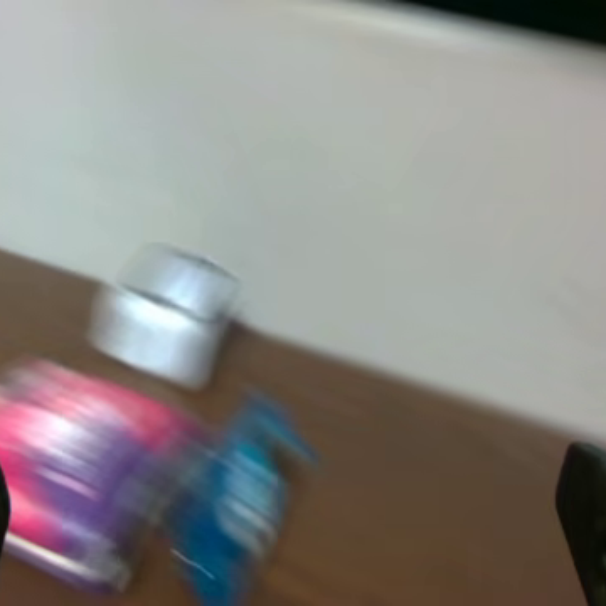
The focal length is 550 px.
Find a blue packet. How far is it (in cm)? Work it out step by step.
Location: (231, 507)
Edge pixels: (196, 480), (280, 526)
Apparent span = sqrt((280 - 196)^2 + (526 - 480)^2) = 96 px
Physical span ≈ 6.9 cm
Distance = focal length * physical span / apparent span = 550 * 6.9 / 96 = 39.5 cm
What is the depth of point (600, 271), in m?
0.533
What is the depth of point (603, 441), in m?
0.582
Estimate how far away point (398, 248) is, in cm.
58.2
